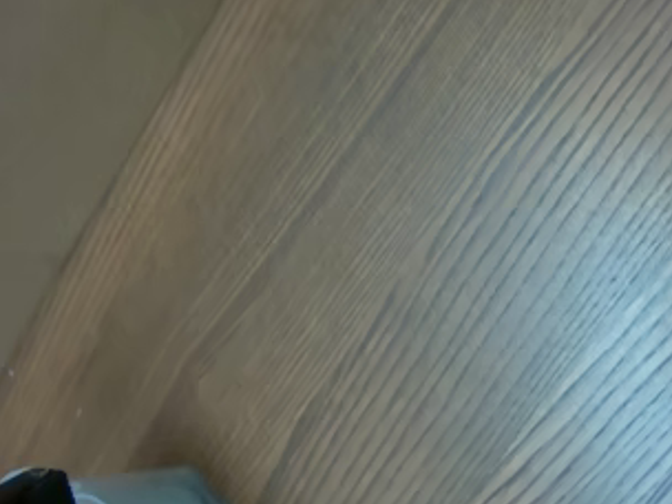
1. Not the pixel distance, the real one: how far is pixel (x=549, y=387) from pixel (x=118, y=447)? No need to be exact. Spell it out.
thirteen inches
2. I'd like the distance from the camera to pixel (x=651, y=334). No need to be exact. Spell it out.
fifteen inches
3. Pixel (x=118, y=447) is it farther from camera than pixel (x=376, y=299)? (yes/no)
yes
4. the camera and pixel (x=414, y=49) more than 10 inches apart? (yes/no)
yes
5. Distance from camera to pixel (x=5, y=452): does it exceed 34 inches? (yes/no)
no
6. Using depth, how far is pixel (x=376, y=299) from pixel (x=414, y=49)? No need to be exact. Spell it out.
six inches
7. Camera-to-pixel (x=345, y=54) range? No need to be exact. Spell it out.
nineteen inches
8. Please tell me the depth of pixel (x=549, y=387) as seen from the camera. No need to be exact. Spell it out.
sixteen inches
